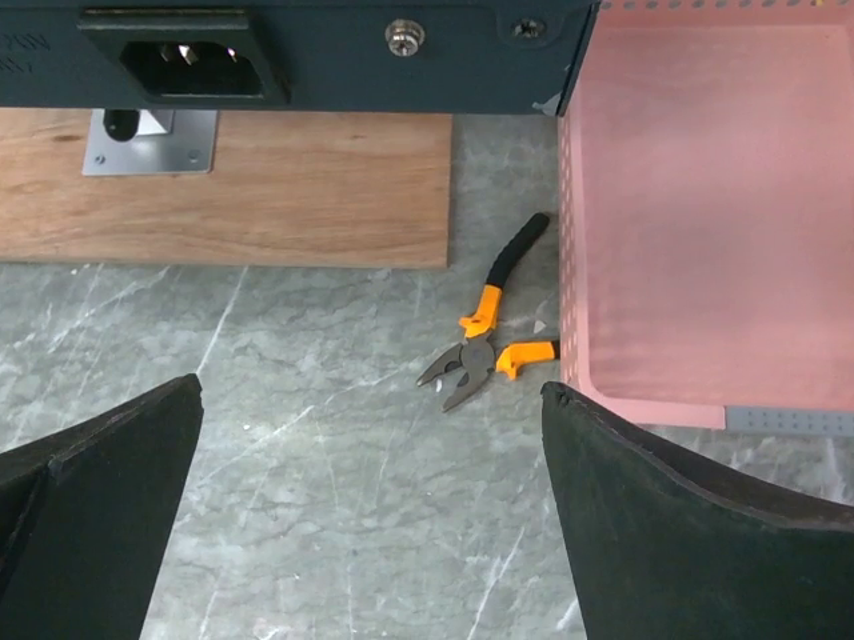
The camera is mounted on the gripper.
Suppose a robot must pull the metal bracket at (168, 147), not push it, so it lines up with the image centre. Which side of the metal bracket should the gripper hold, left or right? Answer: right
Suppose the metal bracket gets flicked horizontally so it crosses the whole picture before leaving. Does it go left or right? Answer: right
